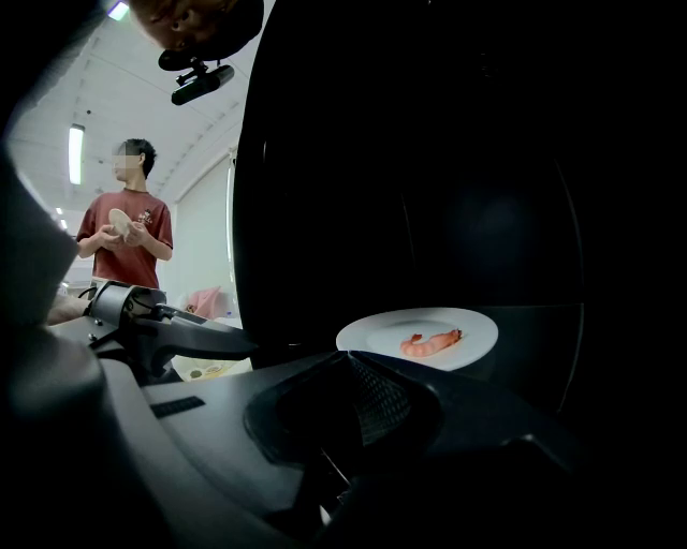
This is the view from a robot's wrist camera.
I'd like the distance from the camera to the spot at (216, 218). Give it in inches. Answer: Roughly 62.4 inches from the viewpoint.
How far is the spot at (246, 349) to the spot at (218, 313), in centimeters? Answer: Looks like 173.2 centimeters.
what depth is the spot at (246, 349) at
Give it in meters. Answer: Approximately 0.126 meters.
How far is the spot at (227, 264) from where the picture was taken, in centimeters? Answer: 151.8 centimeters or so.
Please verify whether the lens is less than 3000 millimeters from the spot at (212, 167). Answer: yes
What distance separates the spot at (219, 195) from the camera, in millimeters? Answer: About 1572 millimeters.
